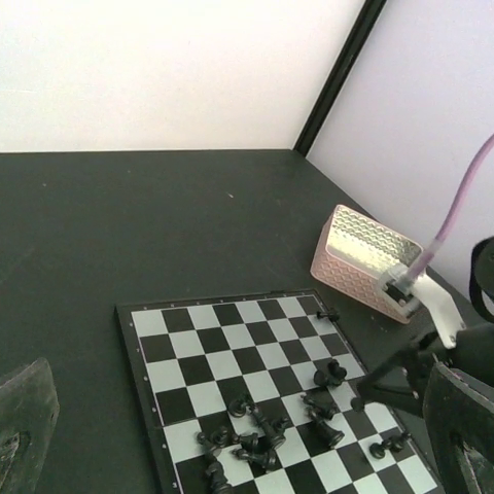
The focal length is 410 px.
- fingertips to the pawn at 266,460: 29.1 cm
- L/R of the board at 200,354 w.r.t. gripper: Left
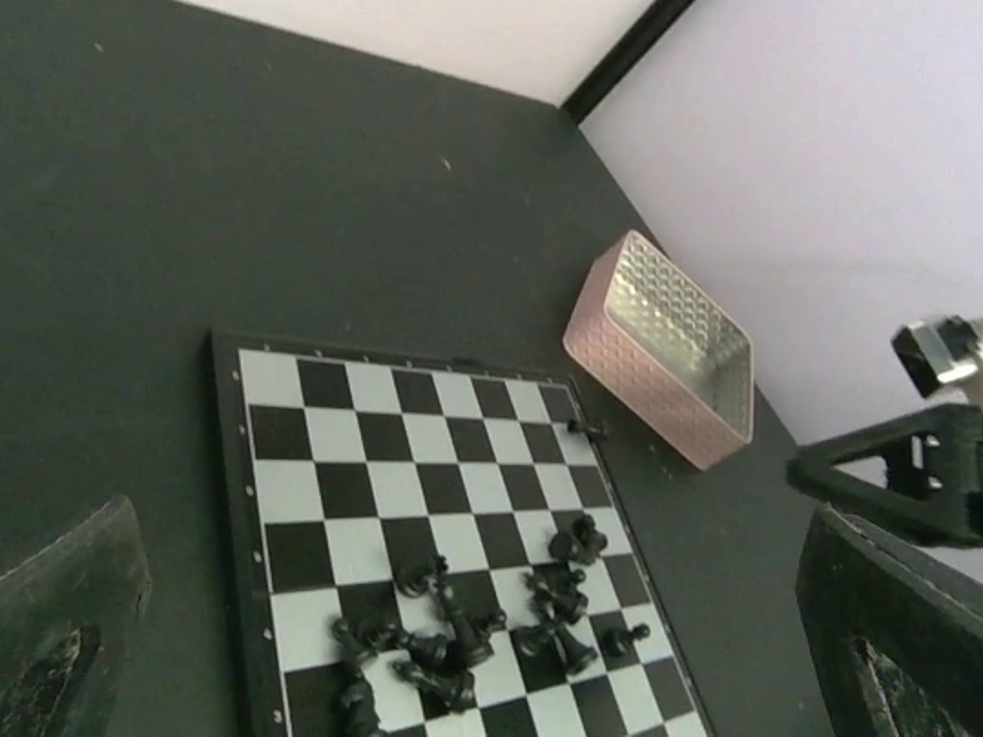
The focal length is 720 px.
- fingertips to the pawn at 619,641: 36.6 cm
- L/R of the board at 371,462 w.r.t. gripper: Left
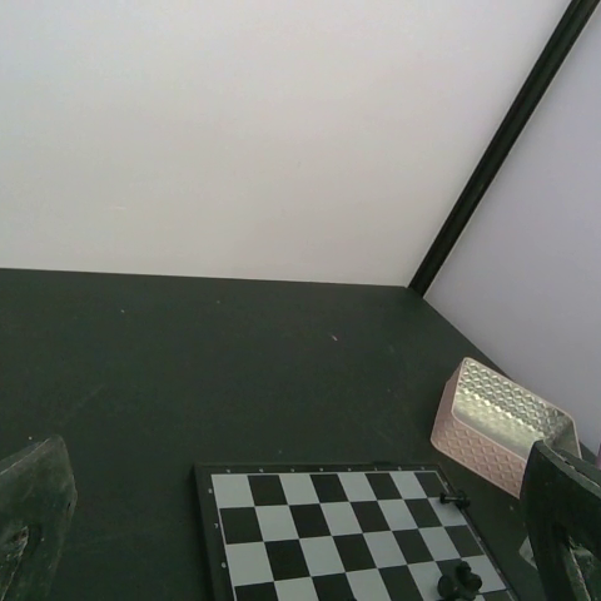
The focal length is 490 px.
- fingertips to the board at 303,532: 34.9 cm
